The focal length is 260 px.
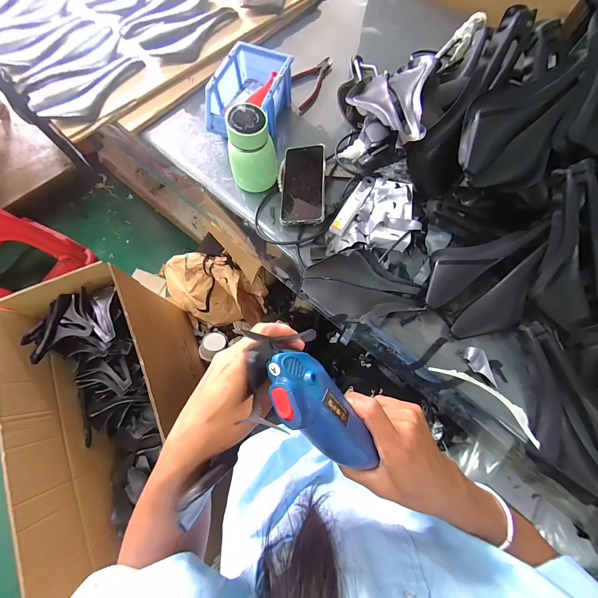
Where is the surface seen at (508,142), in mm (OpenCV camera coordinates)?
(313, -233, 391)

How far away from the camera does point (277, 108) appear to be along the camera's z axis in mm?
539

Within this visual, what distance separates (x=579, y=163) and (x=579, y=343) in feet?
0.808

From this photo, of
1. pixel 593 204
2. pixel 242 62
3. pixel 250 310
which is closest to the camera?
pixel 593 204

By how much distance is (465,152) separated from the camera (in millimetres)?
381

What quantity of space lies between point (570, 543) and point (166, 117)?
69.18 inches

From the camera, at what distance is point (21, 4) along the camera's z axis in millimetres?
619

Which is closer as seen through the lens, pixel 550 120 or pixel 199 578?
pixel 199 578

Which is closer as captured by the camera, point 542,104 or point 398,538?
point 398,538

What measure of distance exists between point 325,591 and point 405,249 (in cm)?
43.1

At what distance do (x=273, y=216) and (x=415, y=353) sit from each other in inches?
13.30

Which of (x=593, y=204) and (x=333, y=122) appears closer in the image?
(x=593, y=204)

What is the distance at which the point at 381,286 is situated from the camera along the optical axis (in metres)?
0.420

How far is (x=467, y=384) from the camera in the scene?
0.397 meters

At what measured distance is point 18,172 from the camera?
4.583 ft

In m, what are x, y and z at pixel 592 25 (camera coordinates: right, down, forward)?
(0.373, -0.348, 0.334)

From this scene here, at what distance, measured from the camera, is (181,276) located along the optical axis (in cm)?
110.6

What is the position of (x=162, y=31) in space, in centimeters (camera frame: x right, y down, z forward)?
(-30.9, -60.4, 59.3)

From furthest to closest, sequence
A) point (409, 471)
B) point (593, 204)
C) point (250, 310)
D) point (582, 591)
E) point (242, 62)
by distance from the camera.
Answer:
point (250, 310) > point (242, 62) > point (593, 204) > point (582, 591) > point (409, 471)

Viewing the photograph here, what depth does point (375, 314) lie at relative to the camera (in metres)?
0.395

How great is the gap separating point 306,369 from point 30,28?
99.9 centimetres

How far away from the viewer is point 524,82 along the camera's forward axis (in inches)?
14.75

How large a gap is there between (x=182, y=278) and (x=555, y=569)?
118.4 centimetres
